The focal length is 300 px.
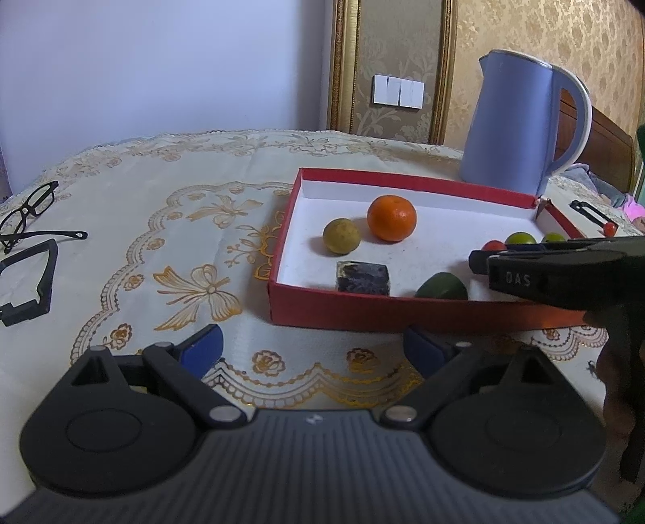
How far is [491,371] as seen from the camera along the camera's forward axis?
78 millimetres

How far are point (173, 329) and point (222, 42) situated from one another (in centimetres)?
84.8

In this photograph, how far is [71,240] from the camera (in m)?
0.236

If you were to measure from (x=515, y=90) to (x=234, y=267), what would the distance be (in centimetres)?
41.7

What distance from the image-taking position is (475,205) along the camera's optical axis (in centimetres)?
30.8

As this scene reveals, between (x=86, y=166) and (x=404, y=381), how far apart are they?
60.0cm

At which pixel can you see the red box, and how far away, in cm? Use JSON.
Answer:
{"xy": [342, 312], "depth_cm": 16.3}

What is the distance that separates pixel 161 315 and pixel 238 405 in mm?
81

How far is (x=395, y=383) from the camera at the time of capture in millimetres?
146

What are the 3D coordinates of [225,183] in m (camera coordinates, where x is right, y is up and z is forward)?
(-0.108, 0.087, 0.347)

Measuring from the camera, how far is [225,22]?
2.097ft

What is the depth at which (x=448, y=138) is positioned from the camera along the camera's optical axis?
935 millimetres

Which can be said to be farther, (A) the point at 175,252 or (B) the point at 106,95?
(B) the point at 106,95

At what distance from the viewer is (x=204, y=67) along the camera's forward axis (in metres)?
0.705

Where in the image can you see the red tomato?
(494,245)

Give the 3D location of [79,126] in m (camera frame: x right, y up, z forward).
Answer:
(-0.754, 0.415, 0.677)

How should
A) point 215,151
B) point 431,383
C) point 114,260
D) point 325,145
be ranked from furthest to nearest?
point 325,145 → point 215,151 → point 114,260 → point 431,383

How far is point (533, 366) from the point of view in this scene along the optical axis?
0.232 ft

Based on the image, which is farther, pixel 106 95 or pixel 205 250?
pixel 106 95

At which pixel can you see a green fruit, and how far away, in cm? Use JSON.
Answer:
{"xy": [443, 286], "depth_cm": 16.9}
